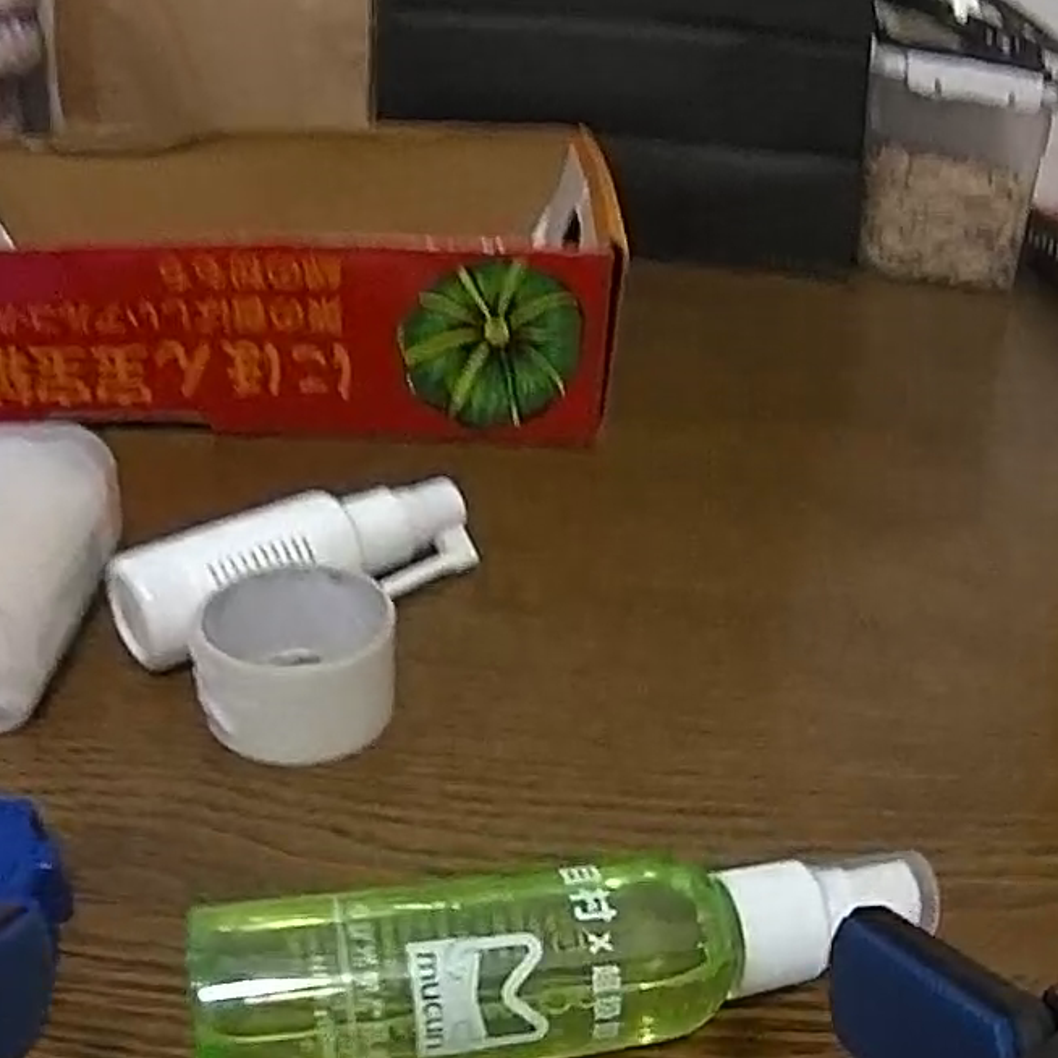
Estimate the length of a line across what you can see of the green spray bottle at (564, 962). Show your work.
Physical size ≈ 3.2 cm
Opposite edges: (552, 865), (576, 1056)
Size in pixels = √((576 − 552)² + (1056 − 865)²) = 193 px
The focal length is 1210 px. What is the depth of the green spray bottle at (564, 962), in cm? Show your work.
Depth = focal length × physical size / size in pixels = 1210 × 3.2 / 193 = 20.1 cm
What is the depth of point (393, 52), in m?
0.582
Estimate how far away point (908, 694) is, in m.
0.292
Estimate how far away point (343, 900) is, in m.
0.190
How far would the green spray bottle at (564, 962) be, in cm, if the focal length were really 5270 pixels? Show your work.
Depth = focal length × physical size / size in pixels = 5270 × 3.2 / 193 = 87.4 cm
